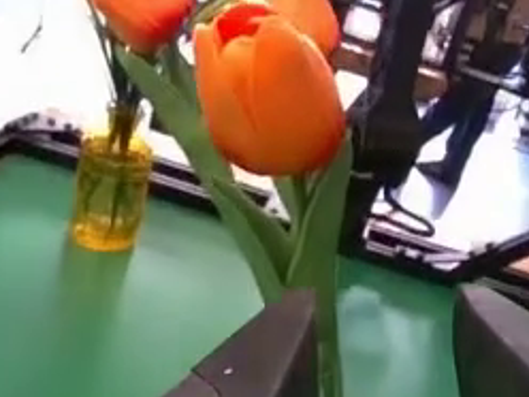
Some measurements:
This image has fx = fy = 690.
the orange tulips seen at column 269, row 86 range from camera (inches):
6.2
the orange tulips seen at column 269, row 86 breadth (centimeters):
3.2
